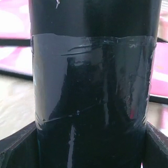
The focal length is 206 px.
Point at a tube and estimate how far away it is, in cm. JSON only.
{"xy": [95, 84], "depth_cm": 8.6}
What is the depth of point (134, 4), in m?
0.082
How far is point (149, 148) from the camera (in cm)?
12.0
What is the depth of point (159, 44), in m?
0.407
